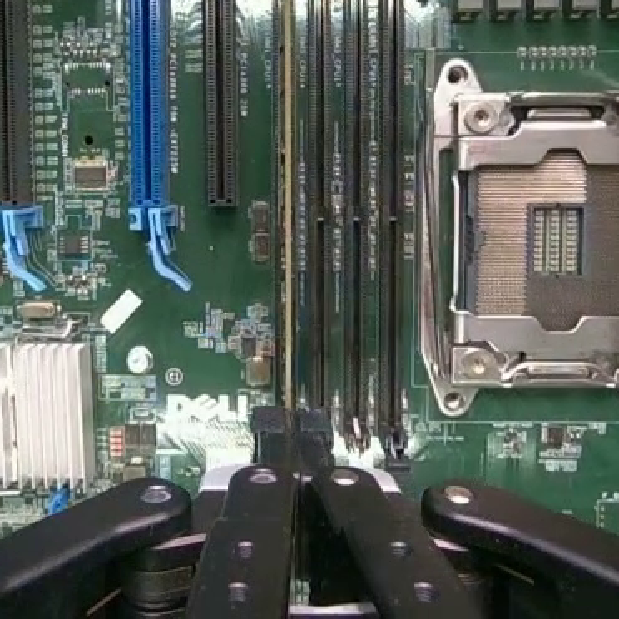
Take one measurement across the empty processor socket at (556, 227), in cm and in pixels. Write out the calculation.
Physical span ≈ 8.3 cm
Opposite edges: (556, 92), (556, 385)
Apparent span = 385 - 92 = 293 px
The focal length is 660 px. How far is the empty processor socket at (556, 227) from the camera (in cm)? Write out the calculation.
Depth = focal length * physical span / apparent span = 660 * 8.3 / 293 = 18.7 cm
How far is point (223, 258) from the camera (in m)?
0.194
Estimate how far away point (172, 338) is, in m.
0.196
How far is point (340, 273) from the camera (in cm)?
19.0
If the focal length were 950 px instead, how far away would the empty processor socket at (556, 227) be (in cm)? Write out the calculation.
Depth = focal length * physical span / apparent span = 950 * 8.3 / 293 = 26.9 cm
